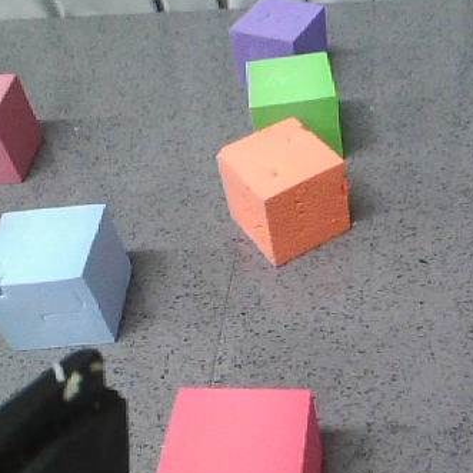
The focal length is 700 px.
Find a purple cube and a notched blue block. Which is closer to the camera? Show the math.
Purple cube: pixel (277, 26), depth ≈ 56.9 cm
Notched blue block: pixel (52, 279), depth ≈ 38.5 cm
Compare the depths: 38.5 < 56.9
Closer: notched blue block
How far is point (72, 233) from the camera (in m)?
0.409
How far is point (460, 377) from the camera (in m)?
0.387
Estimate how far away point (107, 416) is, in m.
0.109
